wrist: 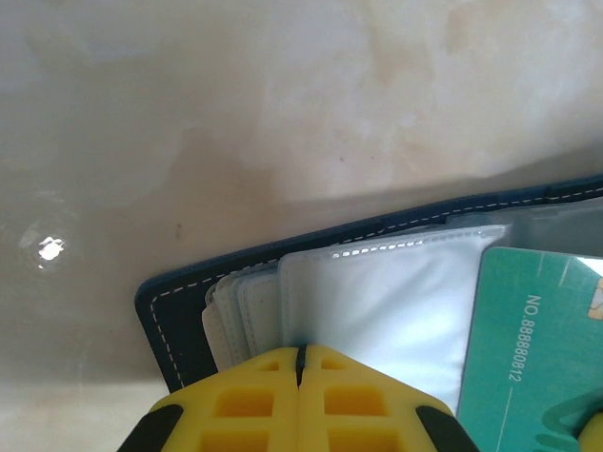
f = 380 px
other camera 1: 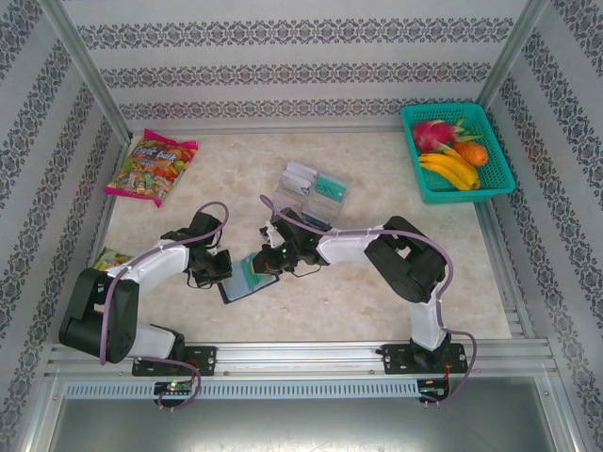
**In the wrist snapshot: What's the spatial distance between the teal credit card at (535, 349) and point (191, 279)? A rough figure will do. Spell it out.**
Eight centimetres

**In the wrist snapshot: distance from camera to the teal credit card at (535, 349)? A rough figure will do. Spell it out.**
Nine centimetres

